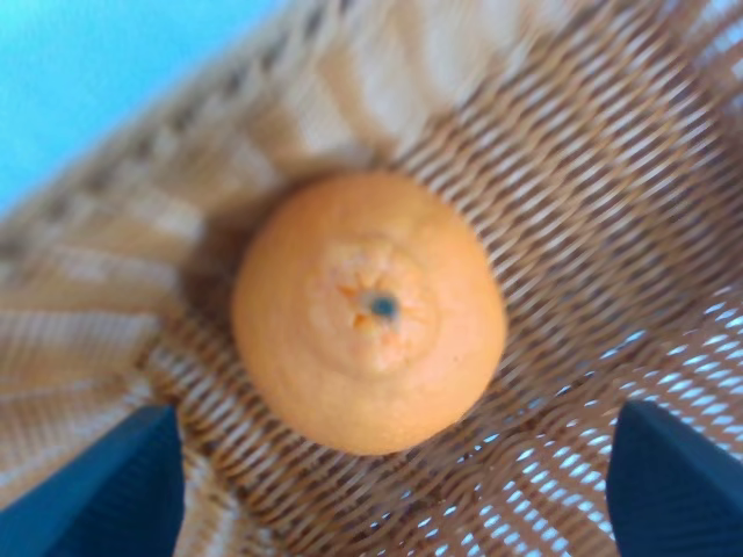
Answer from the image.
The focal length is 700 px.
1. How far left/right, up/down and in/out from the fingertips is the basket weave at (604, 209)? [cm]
Right by 7.9 cm / up by 0.1 cm / forward by 14.2 cm
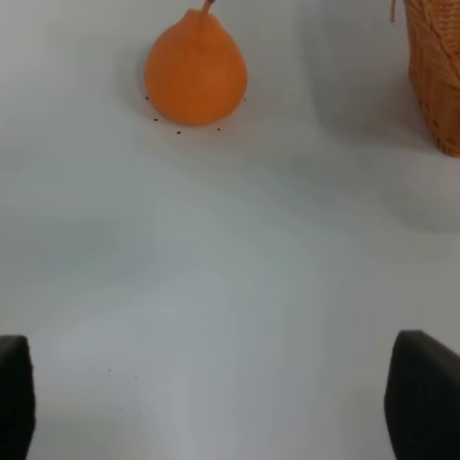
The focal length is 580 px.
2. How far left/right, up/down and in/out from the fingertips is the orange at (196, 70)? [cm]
Left by 0.1 cm / up by 1.6 cm / forward by 35.3 cm
